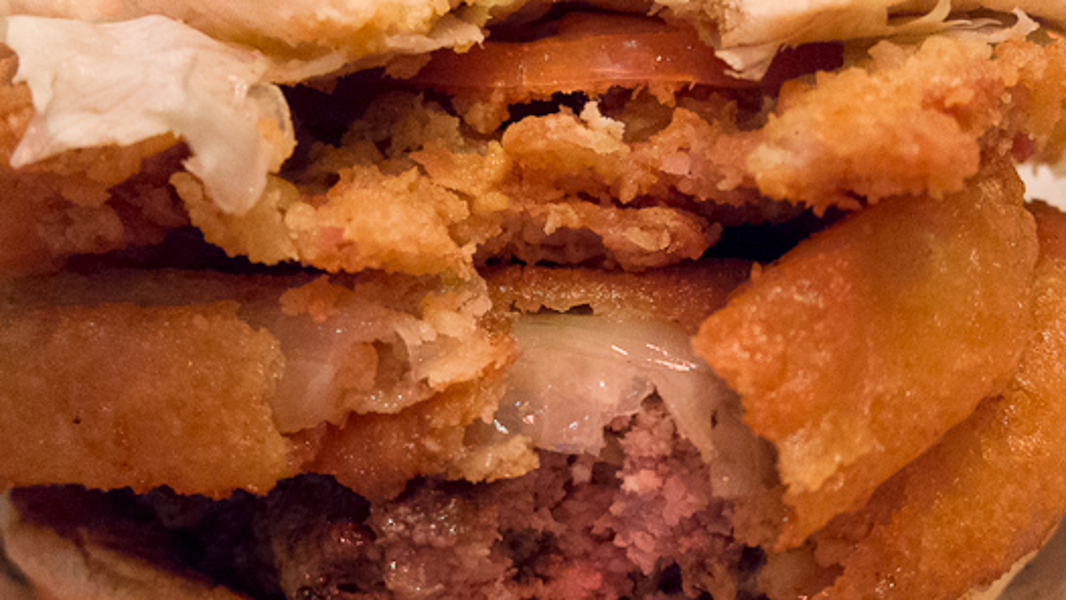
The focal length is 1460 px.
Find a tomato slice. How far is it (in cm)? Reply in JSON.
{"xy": [598, 59], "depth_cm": 13.7}
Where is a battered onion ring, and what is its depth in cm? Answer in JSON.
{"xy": [1002, 448], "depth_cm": 14.5}
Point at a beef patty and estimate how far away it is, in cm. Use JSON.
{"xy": [475, 570], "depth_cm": 14.1}
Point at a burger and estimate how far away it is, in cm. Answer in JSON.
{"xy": [503, 260], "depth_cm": 14.5}
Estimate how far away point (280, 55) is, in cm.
13.1
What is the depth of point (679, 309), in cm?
13.9
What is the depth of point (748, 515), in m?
0.135
